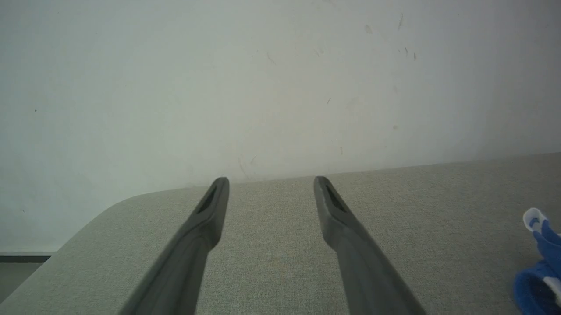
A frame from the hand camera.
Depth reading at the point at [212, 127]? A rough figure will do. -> About 50 centimeters.
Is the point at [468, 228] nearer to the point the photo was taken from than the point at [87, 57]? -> Yep.
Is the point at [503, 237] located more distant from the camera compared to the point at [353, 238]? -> Yep.
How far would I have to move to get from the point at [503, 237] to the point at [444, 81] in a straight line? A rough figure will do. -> approx 37 centimeters
